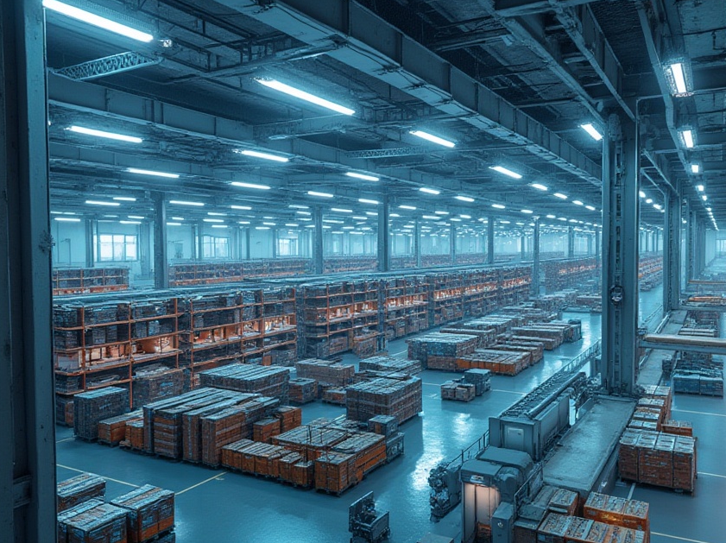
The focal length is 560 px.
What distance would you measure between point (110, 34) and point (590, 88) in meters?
9.72

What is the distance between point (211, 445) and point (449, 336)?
12912mm

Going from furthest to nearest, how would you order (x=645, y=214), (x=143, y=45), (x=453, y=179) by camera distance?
1. (x=645, y=214)
2. (x=453, y=179)
3. (x=143, y=45)

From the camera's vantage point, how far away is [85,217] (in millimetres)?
39418

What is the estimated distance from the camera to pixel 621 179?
45.1 ft

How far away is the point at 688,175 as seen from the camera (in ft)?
74.7

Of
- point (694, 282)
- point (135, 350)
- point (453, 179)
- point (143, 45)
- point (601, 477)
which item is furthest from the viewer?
point (694, 282)

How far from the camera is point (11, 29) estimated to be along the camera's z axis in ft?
12.5

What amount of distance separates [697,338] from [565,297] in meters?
25.3

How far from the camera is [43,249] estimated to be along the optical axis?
3947mm

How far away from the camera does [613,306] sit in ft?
45.3

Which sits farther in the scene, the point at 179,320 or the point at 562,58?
the point at 179,320

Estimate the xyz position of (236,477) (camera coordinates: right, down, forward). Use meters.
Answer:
(-2.58, 4.21, 11.36)

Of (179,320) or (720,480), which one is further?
(179,320)

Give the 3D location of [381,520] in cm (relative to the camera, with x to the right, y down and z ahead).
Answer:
(29, 388, 862)

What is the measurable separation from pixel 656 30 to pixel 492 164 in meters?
10.9

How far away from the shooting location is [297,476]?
10.8 m

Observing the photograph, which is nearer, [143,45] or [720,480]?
[143,45]

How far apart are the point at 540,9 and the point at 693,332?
664 inches

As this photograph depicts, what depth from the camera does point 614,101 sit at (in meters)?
12.8

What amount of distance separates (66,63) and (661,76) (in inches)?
414

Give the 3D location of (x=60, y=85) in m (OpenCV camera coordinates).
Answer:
(-5.71, -3.51, 10.67)

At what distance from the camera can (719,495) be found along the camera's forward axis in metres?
10.7
